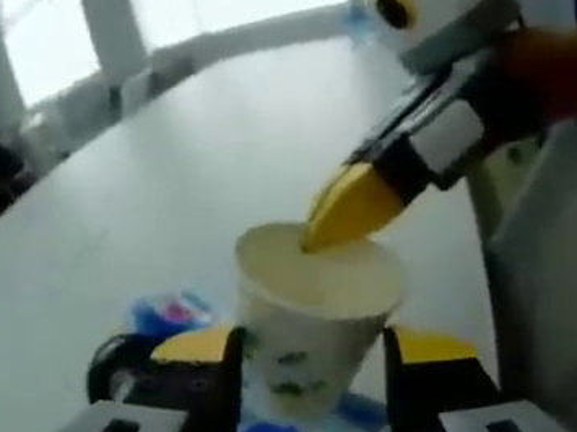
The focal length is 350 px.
Depth estimate for the surface at (114,60), please. A rough figure will do.
Answer:
2701 millimeters
how far away is the surface at (519,278) from the surface at (252,99)
A rough figure will do.
Answer:
898 millimeters
Roughly how much farther back than the surface at (416,294) is the surface at (252,99)? A rough figure will do.
Answer:
692 millimeters
the surface at (519,278) vs the surface at (317,362), which is further away
Answer:
the surface at (519,278)
need distance the surface at (26,153) to the surface at (416,294)
A rough figure will do.
Answer:
3220 millimeters
